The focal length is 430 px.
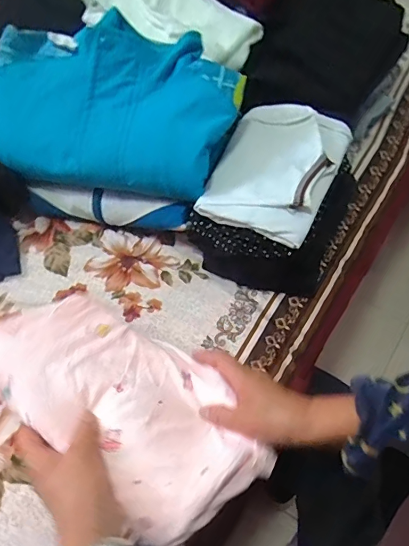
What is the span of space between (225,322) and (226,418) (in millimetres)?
166

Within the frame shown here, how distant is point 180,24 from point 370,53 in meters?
0.345

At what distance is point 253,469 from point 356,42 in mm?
734

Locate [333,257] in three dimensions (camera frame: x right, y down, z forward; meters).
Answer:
(0.185, -0.016, 0.620)

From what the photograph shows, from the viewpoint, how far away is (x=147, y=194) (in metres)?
0.572

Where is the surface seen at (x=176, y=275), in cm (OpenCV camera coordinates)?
(-3.8, 0.9, 57.2)

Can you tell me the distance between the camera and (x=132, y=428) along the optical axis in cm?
37.9

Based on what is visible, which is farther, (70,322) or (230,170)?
(230,170)

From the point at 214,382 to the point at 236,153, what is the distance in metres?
0.314

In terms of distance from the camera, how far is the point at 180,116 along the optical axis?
1.845 feet

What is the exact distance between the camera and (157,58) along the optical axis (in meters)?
0.584

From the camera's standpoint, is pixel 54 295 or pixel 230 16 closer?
pixel 54 295

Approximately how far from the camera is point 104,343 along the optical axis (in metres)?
0.448

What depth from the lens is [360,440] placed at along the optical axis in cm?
35.0

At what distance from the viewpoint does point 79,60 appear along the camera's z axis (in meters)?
0.595

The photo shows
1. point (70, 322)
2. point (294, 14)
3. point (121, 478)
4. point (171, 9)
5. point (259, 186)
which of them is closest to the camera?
point (121, 478)

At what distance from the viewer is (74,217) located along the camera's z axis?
627 mm

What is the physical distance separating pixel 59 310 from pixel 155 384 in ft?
0.451

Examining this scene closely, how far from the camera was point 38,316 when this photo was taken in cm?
46.8

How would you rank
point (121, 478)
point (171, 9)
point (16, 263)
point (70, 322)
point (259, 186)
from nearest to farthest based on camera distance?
point (121, 478), point (70, 322), point (259, 186), point (16, 263), point (171, 9)

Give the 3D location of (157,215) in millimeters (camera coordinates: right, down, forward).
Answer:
(-63, -70, 591)

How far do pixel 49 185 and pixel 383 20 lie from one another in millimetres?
596

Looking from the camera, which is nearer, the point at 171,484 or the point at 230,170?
the point at 171,484
